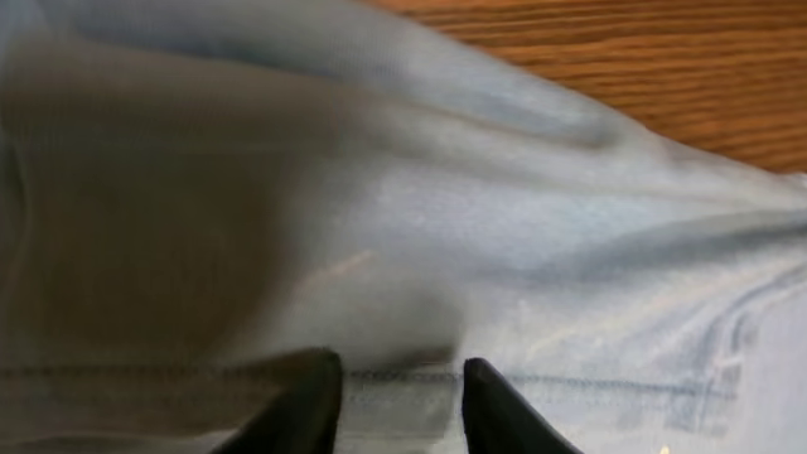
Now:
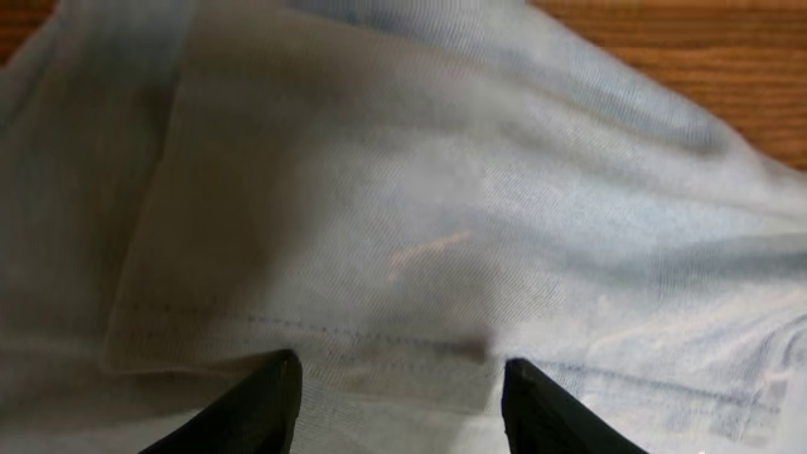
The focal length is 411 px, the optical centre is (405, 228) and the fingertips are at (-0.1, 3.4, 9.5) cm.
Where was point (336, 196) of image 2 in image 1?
[223, 229]
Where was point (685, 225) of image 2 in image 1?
[606, 218]
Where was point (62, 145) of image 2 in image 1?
out of view
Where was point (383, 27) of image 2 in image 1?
[242, 55]
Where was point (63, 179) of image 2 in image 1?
out of view
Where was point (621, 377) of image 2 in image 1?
[562, 381]
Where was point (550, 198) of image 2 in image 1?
[455, 206]
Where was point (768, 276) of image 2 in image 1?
[693, 262]
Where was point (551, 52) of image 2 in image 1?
[427, 61]
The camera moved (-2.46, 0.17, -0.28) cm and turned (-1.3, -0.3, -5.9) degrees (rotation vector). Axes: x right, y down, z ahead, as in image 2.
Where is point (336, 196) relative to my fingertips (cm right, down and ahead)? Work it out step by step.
In image 1: (223, 229)
Lens distortion: small
Without the rotation = (223, 229) rotated by (1.3, 0.3, 5.9) degrees = (227, 201)
Shift in x = 227 - 336 = -109 px
Pixels from centre = 227 - 405 = -178 px
Depth = (focal length * move right - pixels from centre * move ahead) / shift = (411 * (-2.46) - (-178) * (-0.28)) / (-109) = (-1011.06 - 49.84) / (-109) = -1060.9 / (-109) = 9.7 cm
Right of the camera = (x - centre x) * depth / focal length = (336 - 405) * 9.7 / 411 = -1.6 cm
Down from the camera = (y - centre y) * depth / focal length = (196 - 228) * 9.7 / 411 = -0.8 cm
From the fingertips = (right, down, depth) - fingertips = (-1.6, -0.8, 9.7) - (-0.1, 3.4, 9.5) = (-1.5, -4.2, 0.2) cm
If I closed now, would that point be between the fingertips? no
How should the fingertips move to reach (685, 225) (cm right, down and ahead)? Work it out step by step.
In image 1: (606, 218)
Lens distortion: small
Without the rotation = (606, 218) rotated by (1.3, 0.3, 5.9) degrees = (609, 230)
Shift in x = 609 - 685 = -76 px
Pixels from centre = 609 - 405 = 204 px
Depth = (focal length * move right - pixels from centre * move ahead) / shift = (411 * (-2.46) - 204 * (-0.28)) / (-76) = (-1011.06 - (-57.12)) / (-76) = -953.94 / (-76) = 12.6 cm
Right of the camera = (x - centre x) * depth / focal length = (685 - 405) * 12.6 / 411 = 8.6 cm
Down from the camera = (y - centre y) * depth / focal length = (225 - 228) * 12.6 / 411 = -0.1 cm
From the fingertips = (right, down, depth) - fingertips = (8.6, -0.1, 12.6) - (-0.1, 3.4, 9.5) = (8.7, -3.5, 3.1) cm
If I closed now, would that point be between the fingertips? no
